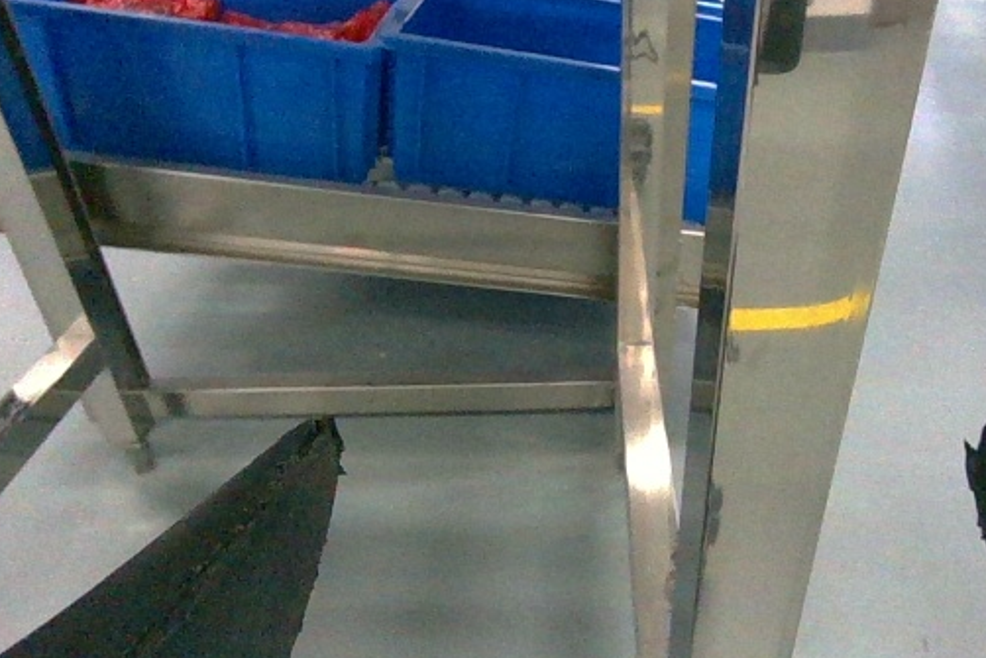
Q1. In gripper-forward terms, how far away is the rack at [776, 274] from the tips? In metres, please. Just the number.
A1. 0.090

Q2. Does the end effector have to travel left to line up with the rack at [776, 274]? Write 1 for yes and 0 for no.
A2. 0

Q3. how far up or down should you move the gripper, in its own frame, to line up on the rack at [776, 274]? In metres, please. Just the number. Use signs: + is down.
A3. 0.029

